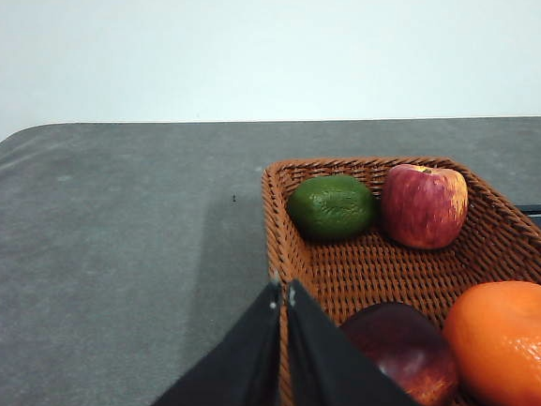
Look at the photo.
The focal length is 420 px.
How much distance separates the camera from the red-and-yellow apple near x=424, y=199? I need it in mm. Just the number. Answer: 340
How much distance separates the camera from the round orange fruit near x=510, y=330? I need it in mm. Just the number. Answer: 216
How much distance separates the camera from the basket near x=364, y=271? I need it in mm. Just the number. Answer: 347
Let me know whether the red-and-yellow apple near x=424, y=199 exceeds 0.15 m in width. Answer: nope
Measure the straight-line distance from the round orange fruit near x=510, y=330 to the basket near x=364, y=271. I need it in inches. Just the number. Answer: 5.5
